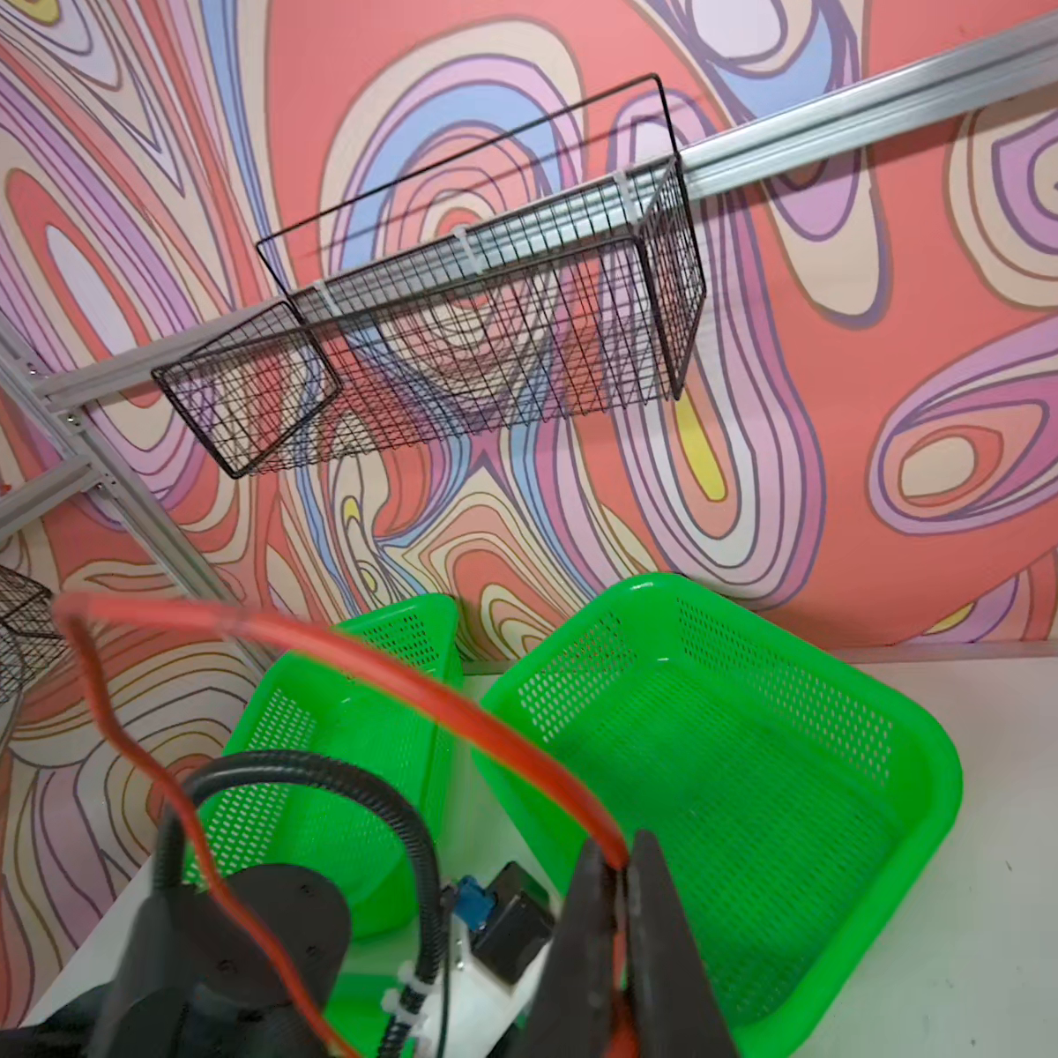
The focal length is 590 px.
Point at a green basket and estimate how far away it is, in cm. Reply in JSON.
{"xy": [788, 773], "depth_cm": 52.5}
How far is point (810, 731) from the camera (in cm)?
52.9
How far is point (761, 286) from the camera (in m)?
0.466
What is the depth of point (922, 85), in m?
0.345
